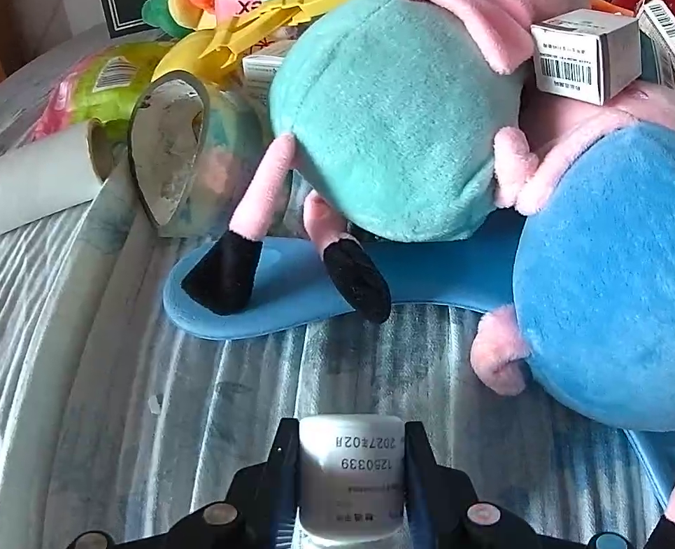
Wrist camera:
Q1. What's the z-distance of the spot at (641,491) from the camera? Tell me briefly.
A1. About 11.5 cm.

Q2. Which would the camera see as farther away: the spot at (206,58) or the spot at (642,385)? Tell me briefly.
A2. The spot at (206,58) is farther.

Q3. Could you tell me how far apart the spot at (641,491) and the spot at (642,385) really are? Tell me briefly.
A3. I'd say 6.5 cm.

